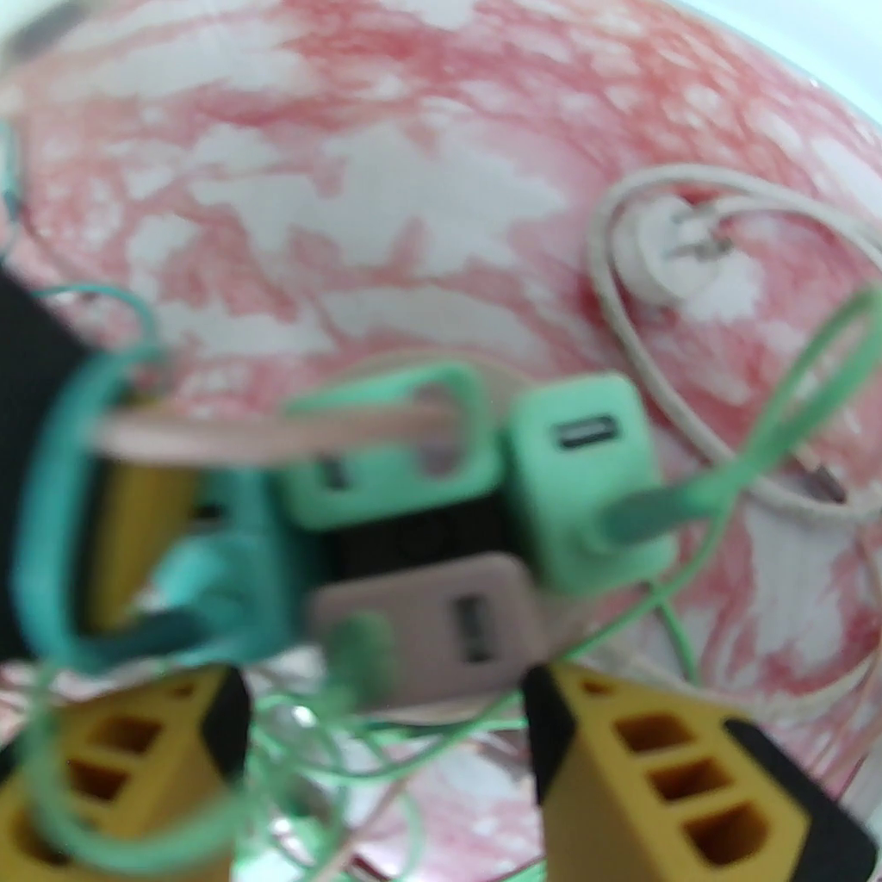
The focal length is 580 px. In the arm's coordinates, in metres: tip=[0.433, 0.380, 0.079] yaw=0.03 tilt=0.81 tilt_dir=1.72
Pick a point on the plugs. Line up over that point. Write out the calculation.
Plugs: at (425, 637)
Spot straight below the gripper: (402, 702)
Gap right in the picture ≈ 0.003 m
Gap up in the picture ≈ 0.012 m
Picture right, in the arm's axes = (cos(yaw), sin(yaw)) = (cos(0.03), sin(0.03)) = (1.000, 0.030)
Picture up, in the arm's axes = (-sin(yaw), cos(yaw)) = (-0.030, 1.000)
Move = gap right · picture right + gap up · picture up = 0.003 · (1.000, 0.030) + 0.012 · (-0.030, 1.000) = (0.003, 0.012) m
Goal = tip + move = (0.433, 0.380) + (0.003, 0.012) = (0.436, 0.392) m
Length of the move = √(0.003² + 0.012²) = 0.012 m
Lined up before moving (within 0.02 m)? 0.012 < 0.02, so yes
